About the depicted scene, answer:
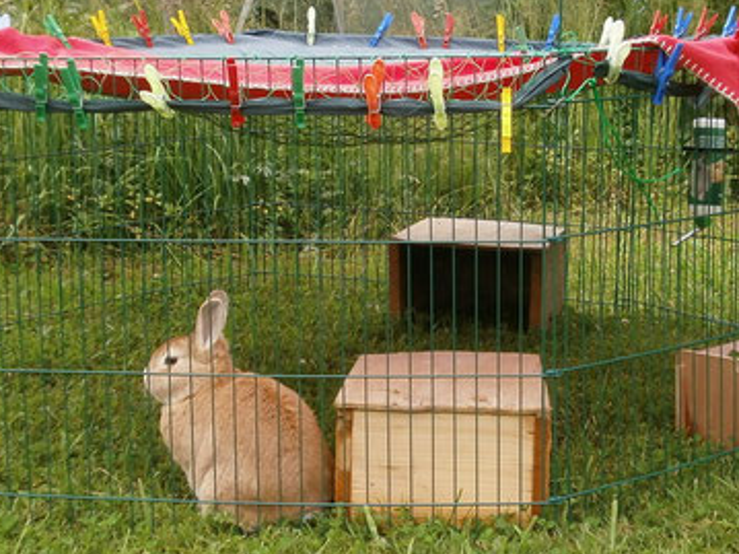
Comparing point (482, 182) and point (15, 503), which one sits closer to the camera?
point (15, 503)

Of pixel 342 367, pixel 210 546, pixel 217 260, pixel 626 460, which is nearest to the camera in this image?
pixel 210 546

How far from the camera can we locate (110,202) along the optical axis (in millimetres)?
5448

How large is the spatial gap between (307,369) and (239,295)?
0.68 meters

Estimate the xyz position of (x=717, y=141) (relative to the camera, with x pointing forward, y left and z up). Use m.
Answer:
(3.57, -1.01, 0.39)

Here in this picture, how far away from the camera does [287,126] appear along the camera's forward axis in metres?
4.05

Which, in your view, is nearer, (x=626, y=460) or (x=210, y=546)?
(x=210, y=546)

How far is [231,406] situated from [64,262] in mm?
2137

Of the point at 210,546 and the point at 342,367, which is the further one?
the point at 342,367

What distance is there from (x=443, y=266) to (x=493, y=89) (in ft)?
5.01

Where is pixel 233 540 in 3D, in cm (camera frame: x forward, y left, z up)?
(289, 32, -62)

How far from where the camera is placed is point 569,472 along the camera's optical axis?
310 cm

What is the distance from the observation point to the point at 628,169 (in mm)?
3152

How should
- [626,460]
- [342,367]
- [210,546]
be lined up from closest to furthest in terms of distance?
[210,546]
[626,460]
[342,367]

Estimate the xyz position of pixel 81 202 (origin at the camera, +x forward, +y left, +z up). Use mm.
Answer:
(5293, 1231, 317)

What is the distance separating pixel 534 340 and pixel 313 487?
1.48m

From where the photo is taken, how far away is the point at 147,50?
396 centimetres

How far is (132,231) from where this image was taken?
5776mm

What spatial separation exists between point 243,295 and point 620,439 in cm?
185

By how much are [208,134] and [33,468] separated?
2.16 metres

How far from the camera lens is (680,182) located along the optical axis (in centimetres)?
381

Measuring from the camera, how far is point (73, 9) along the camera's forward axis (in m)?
6.16

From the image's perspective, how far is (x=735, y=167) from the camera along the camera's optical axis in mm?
4102
